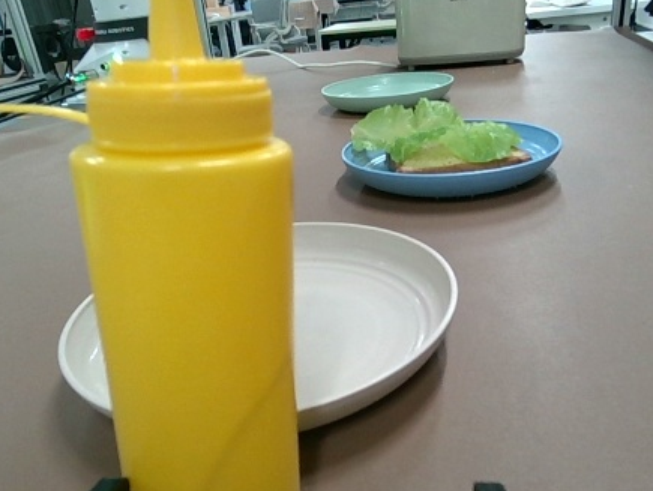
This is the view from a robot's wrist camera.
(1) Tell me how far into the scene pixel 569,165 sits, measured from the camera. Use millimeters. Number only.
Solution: 524
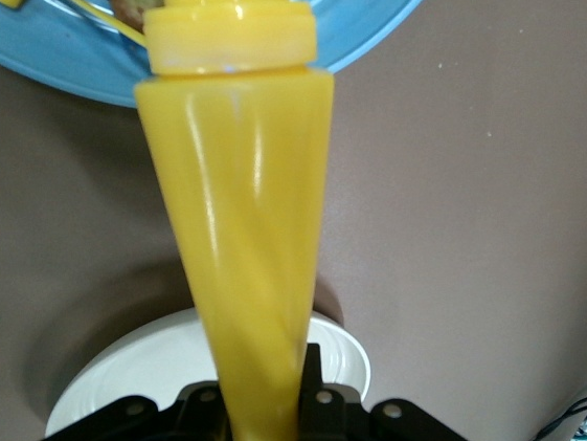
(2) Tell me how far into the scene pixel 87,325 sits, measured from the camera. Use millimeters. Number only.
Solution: 216
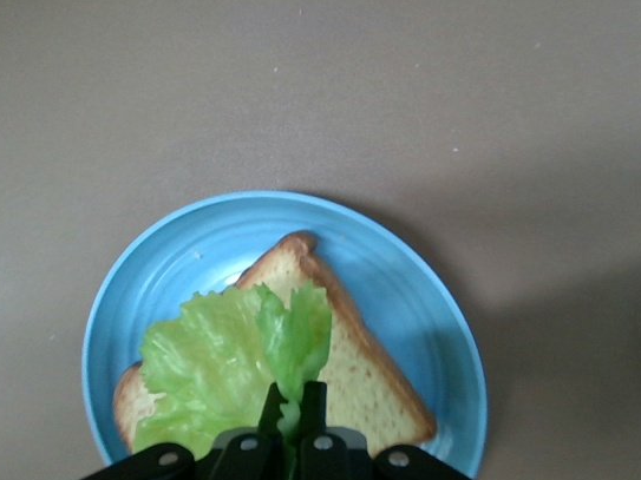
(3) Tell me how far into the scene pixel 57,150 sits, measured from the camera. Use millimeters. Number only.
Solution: 255
